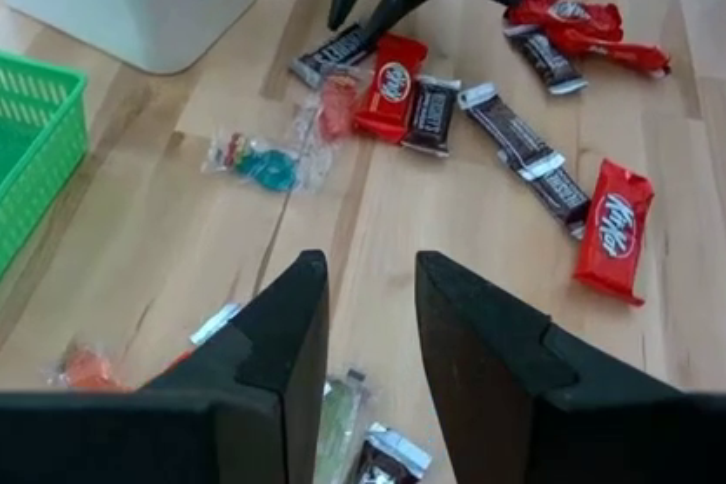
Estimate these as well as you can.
[request] Could you estimate how far the red wrapper at (624, 188) is from the fingertips of the gripper?
A: 288 millimetres
B: 576 millimetres
C: 1152 millimetres
D: 2304 millimetres
[reply] A
[request] Operator check: the red candy at (643, 58) left or right of TCP?
A: right
B: left
[reply] A
[request] How far past the fingertips, in the pointing direction, is the red candy at (643, 58)?
A: 658 millimetres
B: 316 millimetres
[reply] B
